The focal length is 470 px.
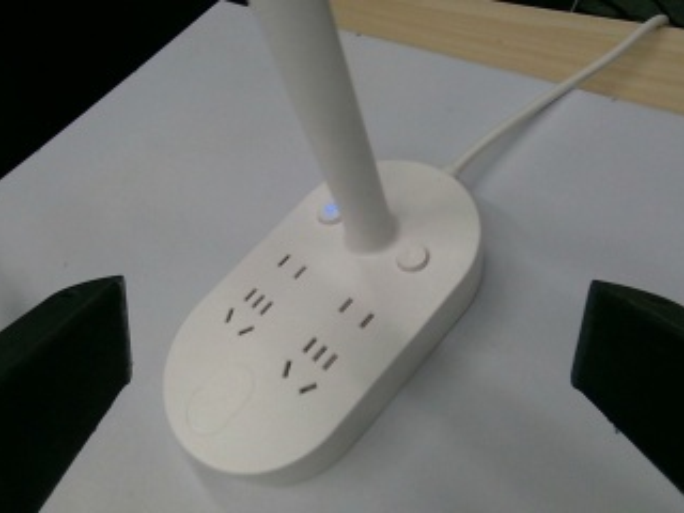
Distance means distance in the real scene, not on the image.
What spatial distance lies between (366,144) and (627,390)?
0.406 feet

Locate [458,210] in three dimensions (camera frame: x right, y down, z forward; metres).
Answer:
(0.054, -0.022, 0.225)

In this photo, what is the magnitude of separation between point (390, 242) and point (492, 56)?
188 mm

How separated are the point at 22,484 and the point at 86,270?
0.960 feet

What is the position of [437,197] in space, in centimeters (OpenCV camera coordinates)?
(4.6, -2.9, 23.2)

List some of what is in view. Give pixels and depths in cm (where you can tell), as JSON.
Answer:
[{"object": "round button", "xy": [409, 257], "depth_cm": 21.4}, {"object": "power cord", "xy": [554, 95]}]

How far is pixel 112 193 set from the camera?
1.171 ft

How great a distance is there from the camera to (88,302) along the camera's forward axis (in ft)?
0.251

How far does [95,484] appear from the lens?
22.8 cm

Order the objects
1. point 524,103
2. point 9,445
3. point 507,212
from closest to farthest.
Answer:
point 9,445 < point 507,212 < point 524,103

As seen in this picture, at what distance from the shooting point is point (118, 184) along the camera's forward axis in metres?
0.360

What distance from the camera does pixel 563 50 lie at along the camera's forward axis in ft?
1.037

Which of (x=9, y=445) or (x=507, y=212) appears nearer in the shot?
(x=9, y=445)

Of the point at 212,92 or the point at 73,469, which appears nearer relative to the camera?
the point at 73,469

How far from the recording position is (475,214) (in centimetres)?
22.1

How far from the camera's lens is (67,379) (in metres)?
0.069

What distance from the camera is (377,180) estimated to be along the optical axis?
196 millimetres

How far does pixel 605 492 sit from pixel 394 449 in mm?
78
